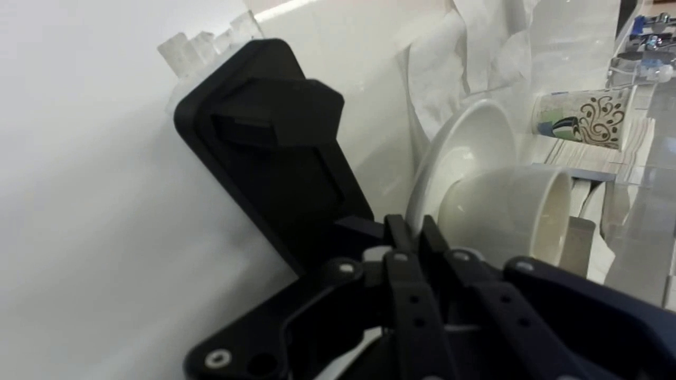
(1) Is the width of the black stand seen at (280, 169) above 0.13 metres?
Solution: No
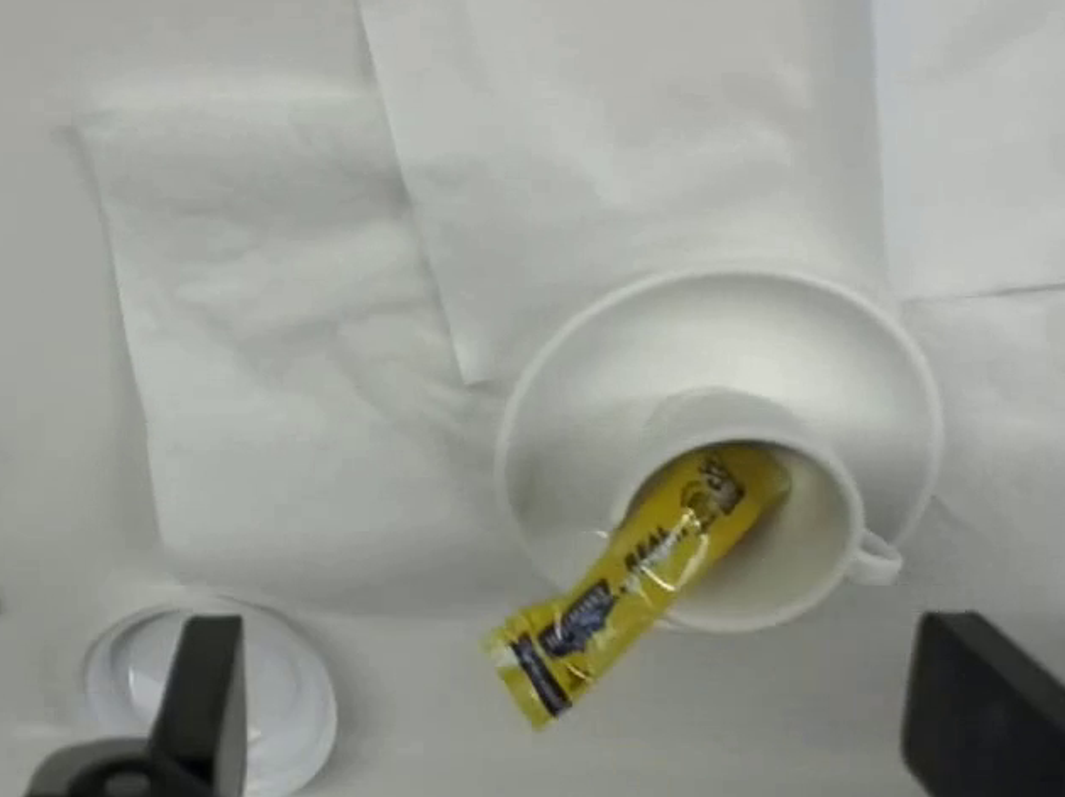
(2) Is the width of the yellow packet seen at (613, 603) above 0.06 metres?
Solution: No
